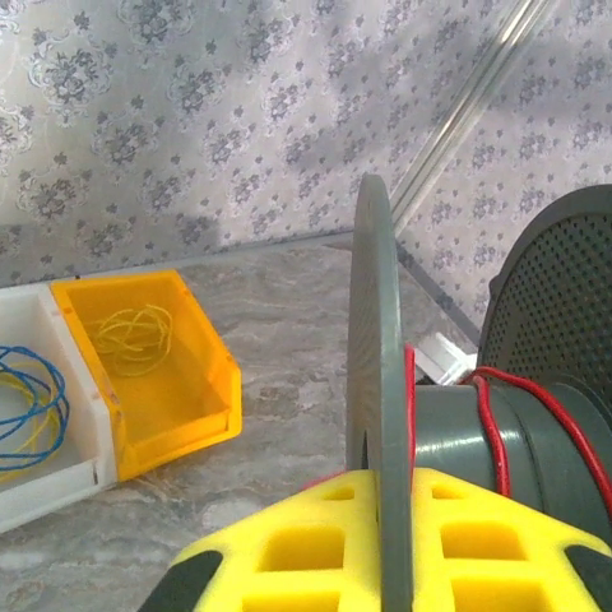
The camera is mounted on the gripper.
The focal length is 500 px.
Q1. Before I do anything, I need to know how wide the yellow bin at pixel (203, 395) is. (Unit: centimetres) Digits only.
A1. 11.9

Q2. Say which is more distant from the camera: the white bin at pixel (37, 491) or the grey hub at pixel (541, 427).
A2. white bin

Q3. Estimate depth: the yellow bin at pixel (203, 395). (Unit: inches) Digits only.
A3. 20.4

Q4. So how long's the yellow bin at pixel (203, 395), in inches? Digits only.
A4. 7.2

